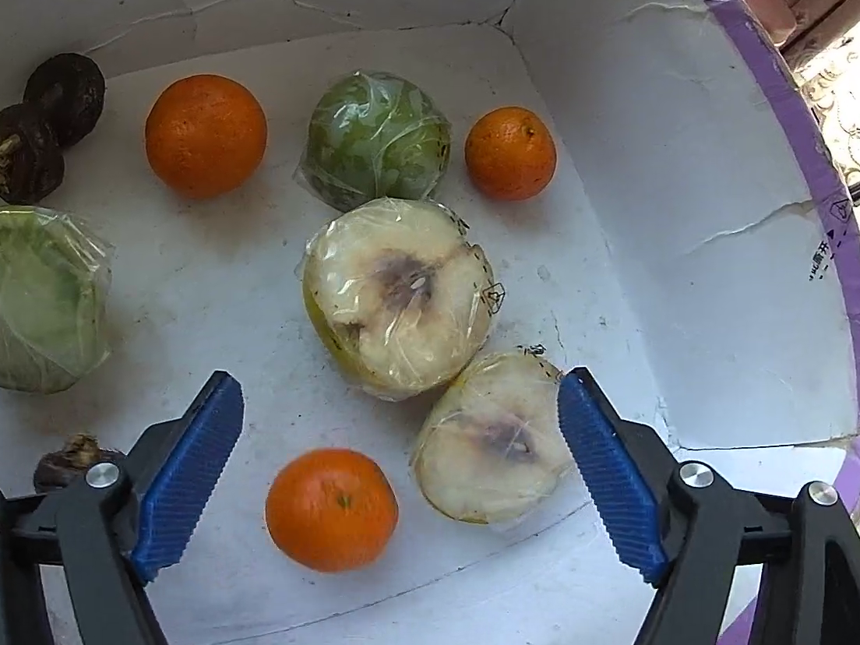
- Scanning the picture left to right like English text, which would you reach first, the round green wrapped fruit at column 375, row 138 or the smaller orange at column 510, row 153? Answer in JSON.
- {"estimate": "the round green wrapped fruit"}
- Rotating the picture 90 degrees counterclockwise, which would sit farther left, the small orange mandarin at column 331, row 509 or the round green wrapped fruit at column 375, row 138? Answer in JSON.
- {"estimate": "the round green wrapped fruit"}
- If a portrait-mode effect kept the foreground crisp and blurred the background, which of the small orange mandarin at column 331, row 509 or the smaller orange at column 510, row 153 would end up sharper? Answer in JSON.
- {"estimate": "the small orange mandarin"}
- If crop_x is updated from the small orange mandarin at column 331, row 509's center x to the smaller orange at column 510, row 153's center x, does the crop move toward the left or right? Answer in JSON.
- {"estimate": "right"}
